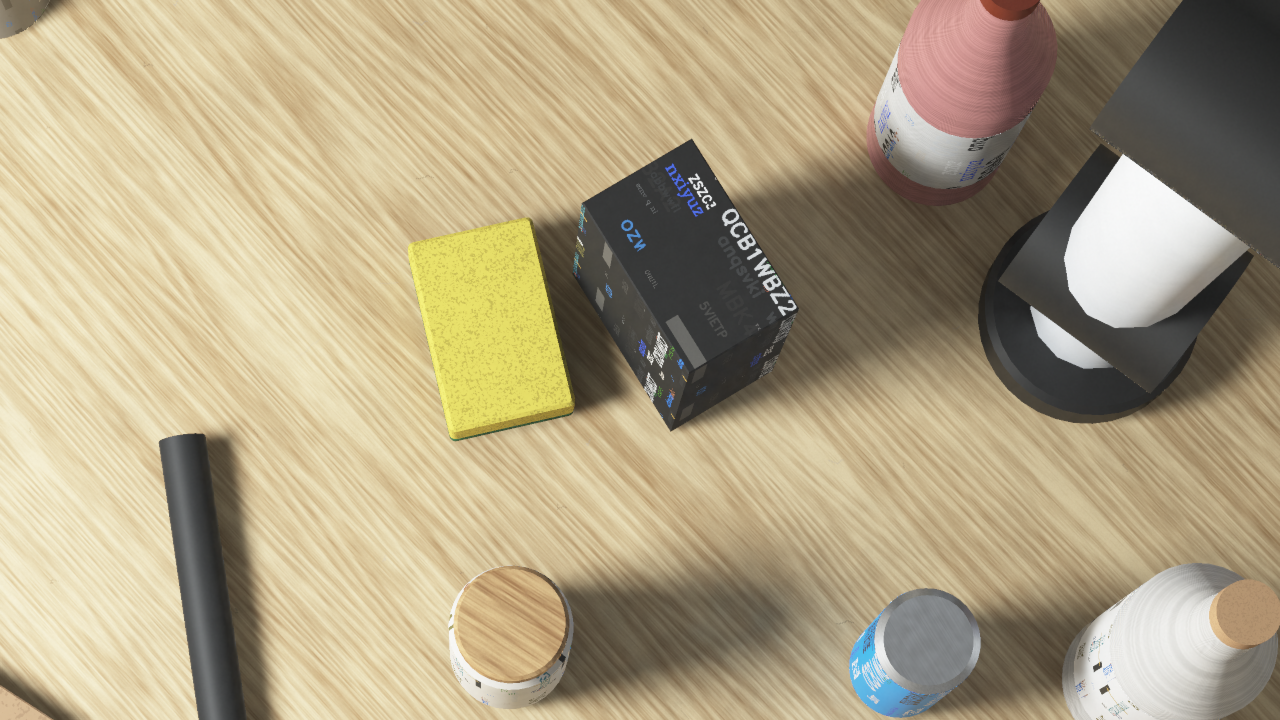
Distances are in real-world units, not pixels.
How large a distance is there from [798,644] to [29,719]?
1.329 ft

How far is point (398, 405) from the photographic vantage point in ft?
6.514

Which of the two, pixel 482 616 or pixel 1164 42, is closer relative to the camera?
pixel 1164 42

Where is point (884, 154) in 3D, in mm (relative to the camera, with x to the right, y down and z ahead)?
(131, -110, 1981)

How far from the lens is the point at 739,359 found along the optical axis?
188.0 centimetres

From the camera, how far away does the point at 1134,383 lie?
197.0 cm

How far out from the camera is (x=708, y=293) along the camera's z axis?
1831mm

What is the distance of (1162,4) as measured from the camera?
2.046 meters

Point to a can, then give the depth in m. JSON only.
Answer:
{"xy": [914, 653], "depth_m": 1.838}

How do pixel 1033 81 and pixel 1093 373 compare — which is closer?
pixel 1033 81

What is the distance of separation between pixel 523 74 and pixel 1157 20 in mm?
351

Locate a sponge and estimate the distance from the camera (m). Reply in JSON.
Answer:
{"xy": [491, 329], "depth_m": 1.962}

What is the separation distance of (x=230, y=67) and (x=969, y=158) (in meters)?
0.409

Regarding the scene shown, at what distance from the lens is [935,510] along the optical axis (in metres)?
1.988

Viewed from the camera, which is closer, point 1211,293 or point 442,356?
point 1211,293

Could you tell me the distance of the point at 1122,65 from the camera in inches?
80.27

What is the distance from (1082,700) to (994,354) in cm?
19.2

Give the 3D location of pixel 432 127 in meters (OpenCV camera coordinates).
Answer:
(-0.113, -0.126, 2.015)

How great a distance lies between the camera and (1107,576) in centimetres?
198.5
